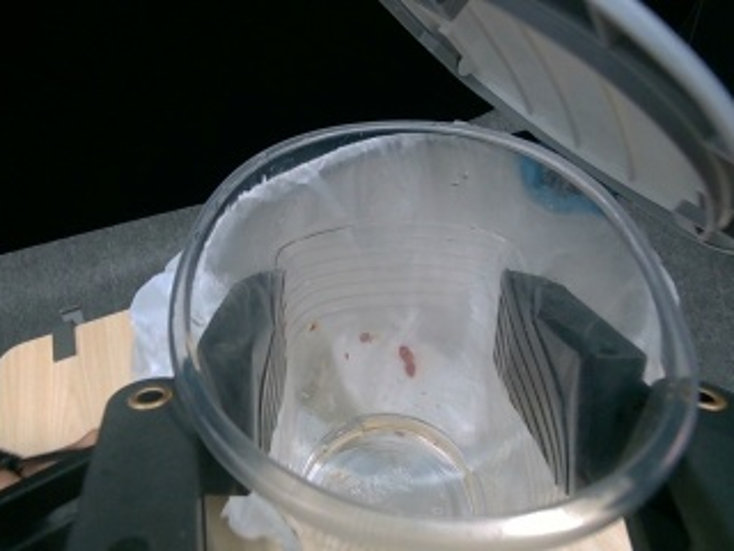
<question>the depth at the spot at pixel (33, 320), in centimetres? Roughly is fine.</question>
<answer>Approximately 123 cm.</answer>
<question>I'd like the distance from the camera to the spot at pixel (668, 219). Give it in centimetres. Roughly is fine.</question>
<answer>The depth is 23 cm.</answer>
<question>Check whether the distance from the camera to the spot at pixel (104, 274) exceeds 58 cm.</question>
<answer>Yes.</answer>
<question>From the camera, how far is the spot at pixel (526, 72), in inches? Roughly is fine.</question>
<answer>I'd say 9 in.</answer>
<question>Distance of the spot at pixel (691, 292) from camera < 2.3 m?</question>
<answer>Yes.</answer>
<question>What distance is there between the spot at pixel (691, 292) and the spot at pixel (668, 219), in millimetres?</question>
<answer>About 1275 mm.</answer>
